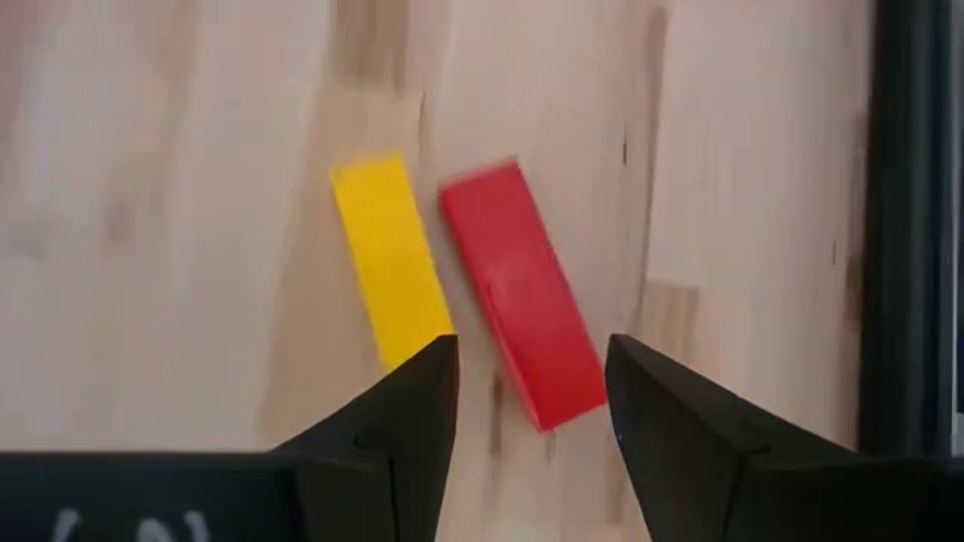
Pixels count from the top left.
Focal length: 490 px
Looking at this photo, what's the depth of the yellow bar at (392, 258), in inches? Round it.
6 in
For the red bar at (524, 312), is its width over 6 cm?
no
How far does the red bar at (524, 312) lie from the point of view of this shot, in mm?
163 mm
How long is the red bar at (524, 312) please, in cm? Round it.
9 cm
